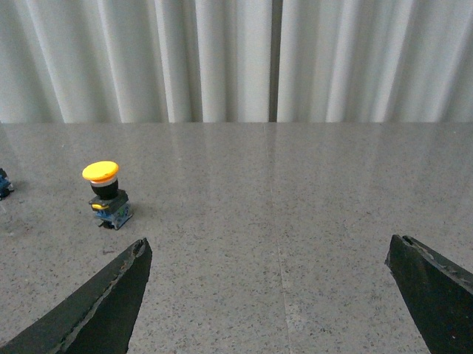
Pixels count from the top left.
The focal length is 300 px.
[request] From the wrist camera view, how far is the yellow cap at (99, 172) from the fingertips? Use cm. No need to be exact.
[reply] 28
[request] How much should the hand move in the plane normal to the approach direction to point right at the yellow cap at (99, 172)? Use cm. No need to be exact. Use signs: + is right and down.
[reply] (-16, 9)
